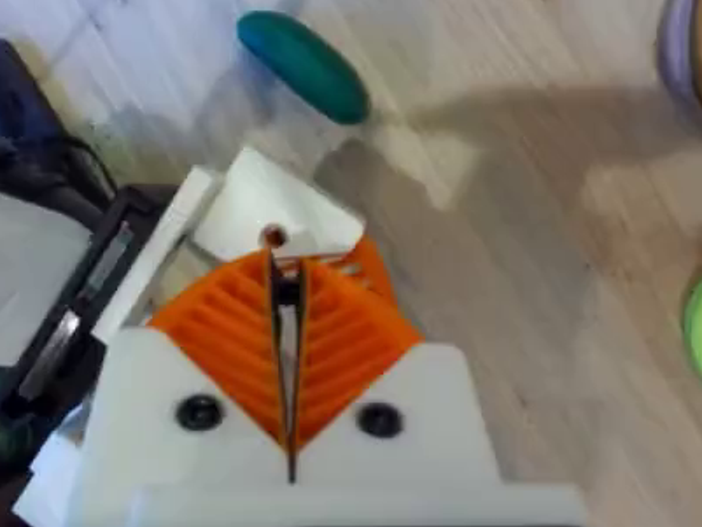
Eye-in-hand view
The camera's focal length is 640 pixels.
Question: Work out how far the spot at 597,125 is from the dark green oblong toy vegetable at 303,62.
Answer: Approx. 16.4cm

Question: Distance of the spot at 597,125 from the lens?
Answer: Approx. 36.4cm

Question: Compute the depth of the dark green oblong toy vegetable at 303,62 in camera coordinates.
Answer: Approx. 35.2cm

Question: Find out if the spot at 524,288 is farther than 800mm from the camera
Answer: No

